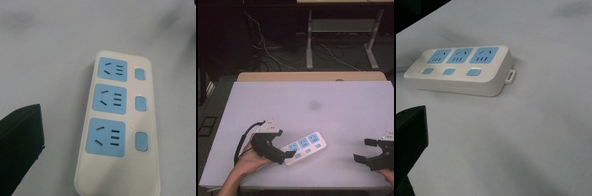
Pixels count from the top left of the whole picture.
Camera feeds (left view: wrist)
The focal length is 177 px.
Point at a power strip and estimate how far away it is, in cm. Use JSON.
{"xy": [119, 123], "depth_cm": 16.6}
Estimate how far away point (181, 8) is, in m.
0.38
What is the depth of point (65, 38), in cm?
26.5
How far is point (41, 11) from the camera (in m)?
0.29
